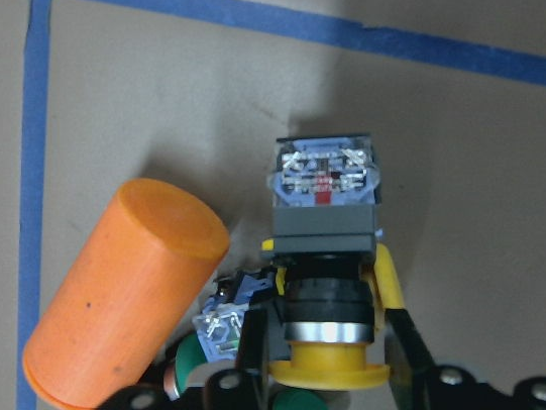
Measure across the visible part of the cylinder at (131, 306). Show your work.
True size ~ 4.3 cm
Edges: (71, 266), (171, 332)
Apparent size = sqrt((171 - 71)**2 + (332 - 266)**2) = 120 px
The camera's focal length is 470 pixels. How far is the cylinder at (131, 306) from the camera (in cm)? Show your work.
Depth = focal length * true size / apparent size = 470 * 4.3 / 120 = 16.8 cm
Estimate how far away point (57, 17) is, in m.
0.18
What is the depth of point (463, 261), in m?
0.20
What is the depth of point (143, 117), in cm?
18.7
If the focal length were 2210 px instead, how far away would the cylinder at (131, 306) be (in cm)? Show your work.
Depth = focal length * true size / apparent size = 2210 * 4.3 / 120 = 79.2 cm
